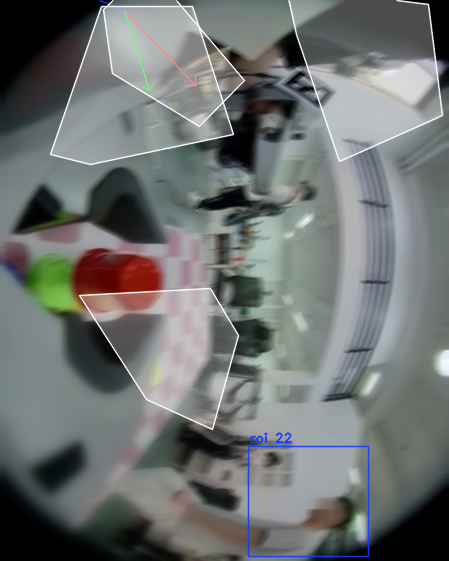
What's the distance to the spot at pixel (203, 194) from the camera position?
approximately 226cm
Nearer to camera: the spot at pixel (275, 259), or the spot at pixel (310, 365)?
the spot at pixel (310, 365)
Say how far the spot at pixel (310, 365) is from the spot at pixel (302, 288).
approximately 258cm
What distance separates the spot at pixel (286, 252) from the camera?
approximately 497cm
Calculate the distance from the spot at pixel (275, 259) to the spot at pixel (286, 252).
approximately 50cm
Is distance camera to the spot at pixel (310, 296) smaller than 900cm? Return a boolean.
true
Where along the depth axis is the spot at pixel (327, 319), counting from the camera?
approximately 262cm
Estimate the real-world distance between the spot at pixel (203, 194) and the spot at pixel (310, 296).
approximately 399cm
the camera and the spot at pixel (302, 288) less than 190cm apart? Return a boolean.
false
